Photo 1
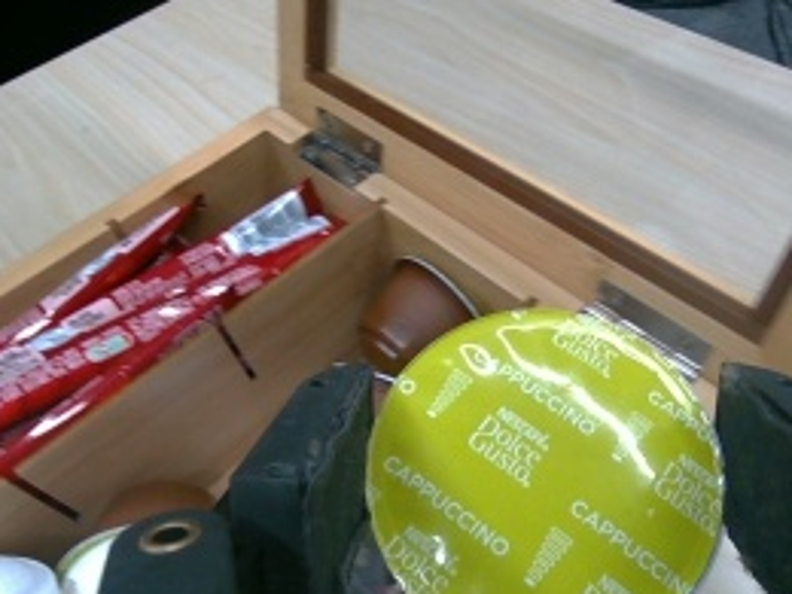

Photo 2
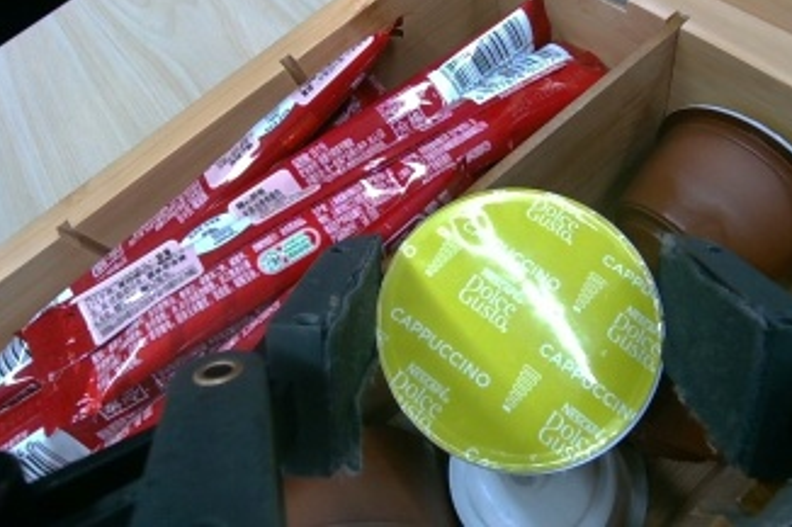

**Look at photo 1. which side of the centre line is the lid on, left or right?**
right

